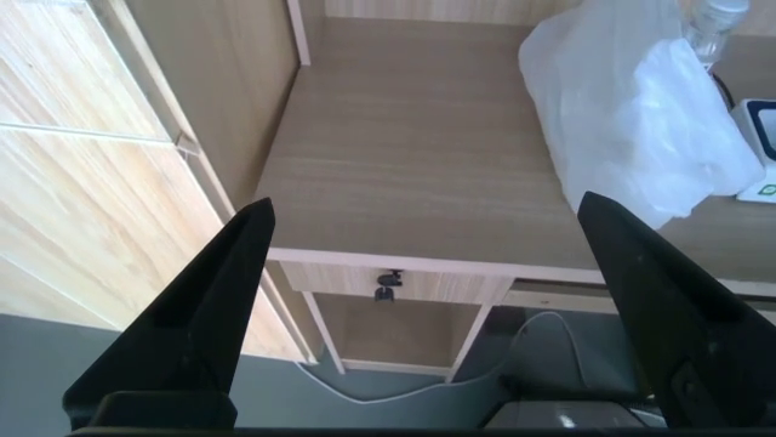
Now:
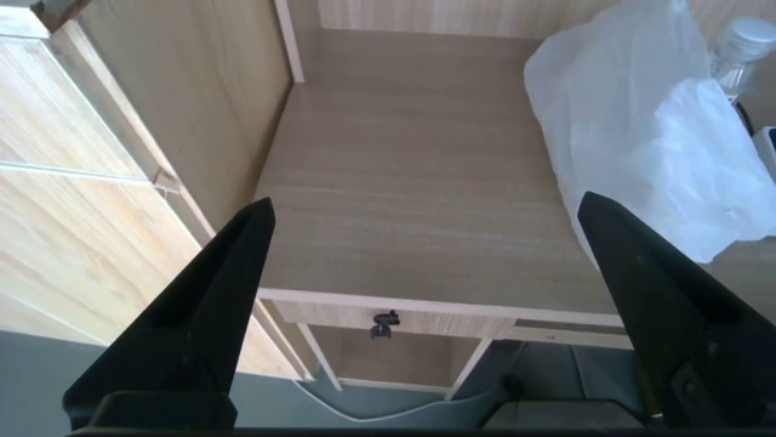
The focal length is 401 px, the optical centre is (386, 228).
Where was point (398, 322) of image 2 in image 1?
[400, 283]
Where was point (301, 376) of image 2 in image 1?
[305, 359]
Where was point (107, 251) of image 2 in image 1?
[126, 220]
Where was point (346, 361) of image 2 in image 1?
[349, 343]
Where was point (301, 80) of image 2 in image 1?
[307, 63]
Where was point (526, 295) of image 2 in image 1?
[520, 254]
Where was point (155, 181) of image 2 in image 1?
[177, 143]
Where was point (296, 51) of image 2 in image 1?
[303, 35]
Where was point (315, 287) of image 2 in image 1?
[323, 246]
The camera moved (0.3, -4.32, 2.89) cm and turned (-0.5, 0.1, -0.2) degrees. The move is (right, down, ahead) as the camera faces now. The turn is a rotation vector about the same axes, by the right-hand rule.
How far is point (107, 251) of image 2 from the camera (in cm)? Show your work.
Same point in image 1: (126, 220)
Lens distortion: small
Corrected for the turn = (126, 220) rotated by (0.5, -0.1, 0.2) degrees = (125, 216)
Shift in y = 216 - 251 = -35 px
Pixels from centre = 216 - 228 = -12 px
Depth = (focal length · move down - pixels from centre · move ahead) / shift = (401 · (-4.32) - (-12) · 2.89) / (-35) = (-1732.32 - (-34.68)) / (-35) = -1697.64 / (-35) = 48.5 cm
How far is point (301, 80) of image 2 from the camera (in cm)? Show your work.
Same point in image 1: (307, 63)
Lens distortion: small
Corrected for the turn = (307, 63) rotated by (0.5, -0.1, 0.2) degrees = (307, 59)
Shift in y = 59 - 80 = -21 px
Pixels from centre = 59 - 228 = -169 px
Depth = (focal length · move down - pixels from centre · move ahead) / shift = (401 · (-4.32) - (-169) · 2.89) / (-21) = (-1732.32 - (-488.41)) / (-21) = -1243.91 / (-21) = 59.2 cm
